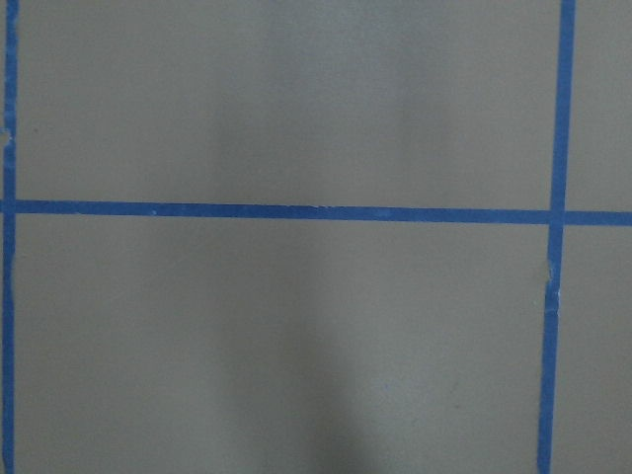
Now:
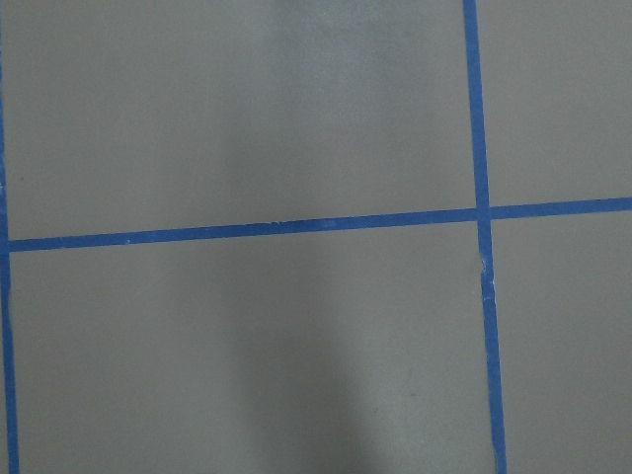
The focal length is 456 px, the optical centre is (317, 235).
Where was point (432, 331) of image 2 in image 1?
[485, 341]
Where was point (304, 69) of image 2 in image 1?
[371, 34]
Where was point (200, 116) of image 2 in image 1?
[247, 76]
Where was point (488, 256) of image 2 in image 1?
[556, 264]
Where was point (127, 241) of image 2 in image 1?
[153, 212]
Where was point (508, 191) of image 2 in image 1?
[586, 194]
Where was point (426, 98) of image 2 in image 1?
[506, 81]
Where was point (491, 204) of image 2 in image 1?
[567, 208]
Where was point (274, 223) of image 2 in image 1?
[321, 207]
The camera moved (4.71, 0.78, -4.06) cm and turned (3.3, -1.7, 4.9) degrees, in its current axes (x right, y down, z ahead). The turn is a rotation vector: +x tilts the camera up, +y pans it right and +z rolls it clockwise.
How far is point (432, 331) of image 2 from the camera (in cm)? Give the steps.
Same point in image 1: (485, 341)
Lens distortion: small
Corrected for the turn = (485, 341) rotated by (-3.3, 1.7, -4.9) degrees = (513, 355)
Disparity in x = 513 - 432 = 81 px
Pixels from centre = 513 - 317 = 196 px
Depth = (focal length · move right - pixels from centre · move ahead) / disparity = (456 · 4.71 - 196 · (-4.06)) / 81 = (2147.76 - (-795.76)) / 81 = 2943.52 / 81 = 36.3 cm
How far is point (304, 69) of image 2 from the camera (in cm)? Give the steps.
Same point in image 1: (371, 34)
Lens distortion: small
Corrected for the turn = (371, 34) rotated by (-3.3, 1.7, -4.9) degrees = (367, 60)
Disparity in x = 367 - 304 = 63 px
Pixels from centre = 367 - 317 = 50 px
Depth = (focal length · move right - pixels from centre · move ahead) / disparity = (456 · 4.71 - 50 · (-4.06)) / 63 = (2147.76 - (-203)) / 63 = 2350.76 / 63 = 37.3 cm
